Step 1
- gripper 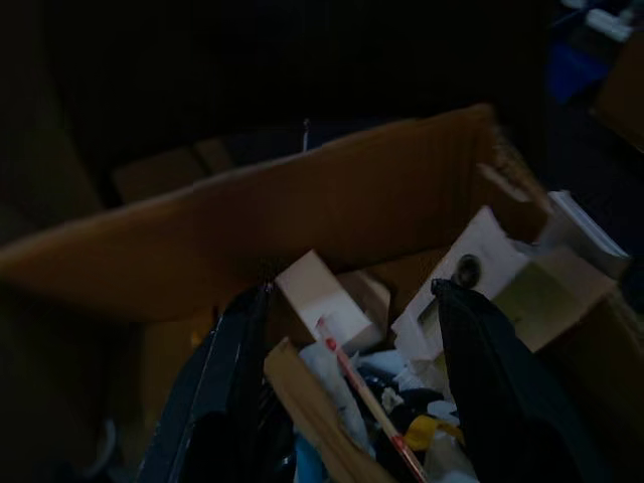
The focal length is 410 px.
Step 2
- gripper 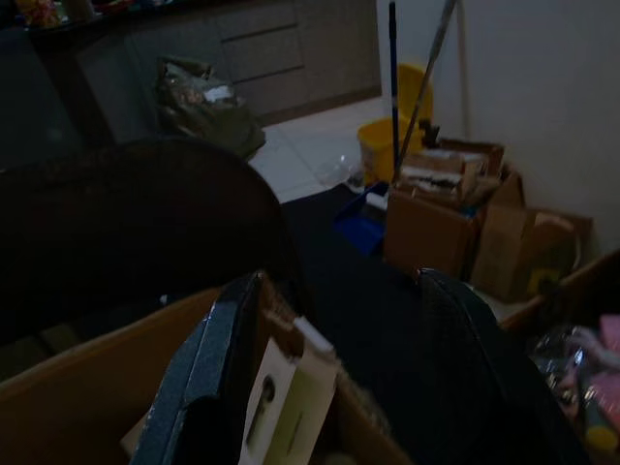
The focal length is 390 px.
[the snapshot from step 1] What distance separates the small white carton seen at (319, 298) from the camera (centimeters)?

35.9 cm

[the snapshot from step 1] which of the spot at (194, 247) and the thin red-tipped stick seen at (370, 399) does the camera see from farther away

the spot at (194, 247)

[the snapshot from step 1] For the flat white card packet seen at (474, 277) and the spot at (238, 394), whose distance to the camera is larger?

the flat white card packet seen at (474, 277)

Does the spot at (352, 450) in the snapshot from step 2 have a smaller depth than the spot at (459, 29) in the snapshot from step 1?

no

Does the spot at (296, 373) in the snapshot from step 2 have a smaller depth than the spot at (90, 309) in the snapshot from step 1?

yes

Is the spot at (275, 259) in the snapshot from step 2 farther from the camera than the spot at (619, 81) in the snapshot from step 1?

no

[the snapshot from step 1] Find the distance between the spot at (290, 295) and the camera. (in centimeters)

37.4 cm

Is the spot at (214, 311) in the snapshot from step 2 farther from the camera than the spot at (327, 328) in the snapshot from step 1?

no

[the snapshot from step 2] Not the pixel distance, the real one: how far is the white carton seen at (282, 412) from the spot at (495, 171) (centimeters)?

85.8 cm

